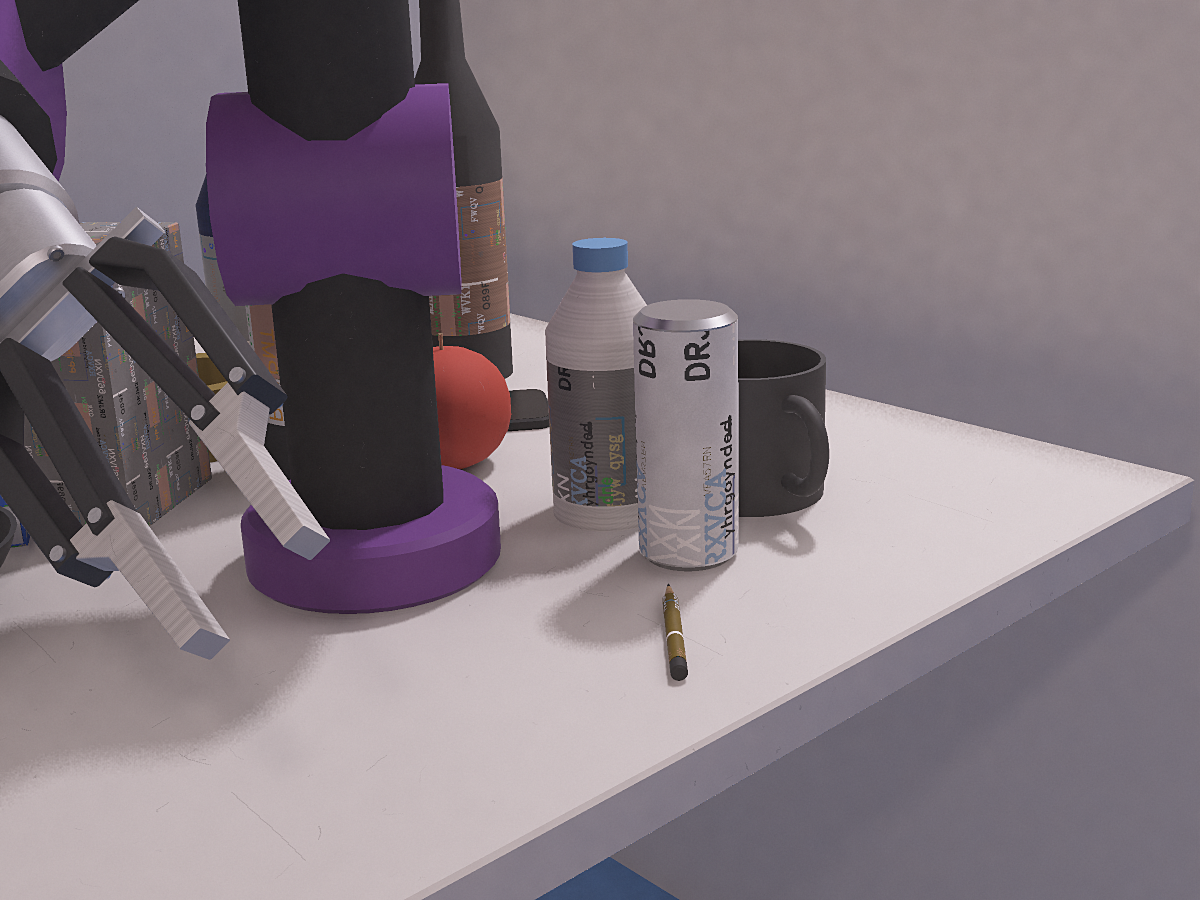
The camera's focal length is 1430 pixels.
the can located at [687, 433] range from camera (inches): 28.2
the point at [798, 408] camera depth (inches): 30.7
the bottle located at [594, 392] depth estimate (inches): 30.5
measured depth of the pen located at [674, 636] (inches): 25.9
